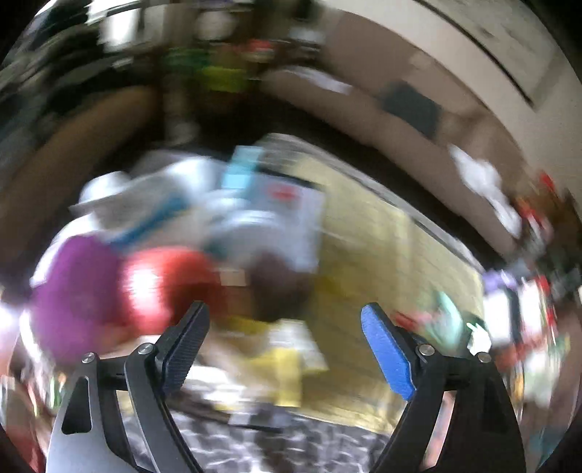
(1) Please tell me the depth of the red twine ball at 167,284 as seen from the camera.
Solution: 15.5 centimetres
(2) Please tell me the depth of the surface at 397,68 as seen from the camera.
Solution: 95.9 centimetres
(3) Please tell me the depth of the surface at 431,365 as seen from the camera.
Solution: 6.2 centimetres
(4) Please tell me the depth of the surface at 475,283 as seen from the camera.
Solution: 55.1 centimetres
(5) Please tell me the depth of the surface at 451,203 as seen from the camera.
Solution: 96.2 centimetres
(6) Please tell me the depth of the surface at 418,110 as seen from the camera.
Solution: 99.9 centimetres
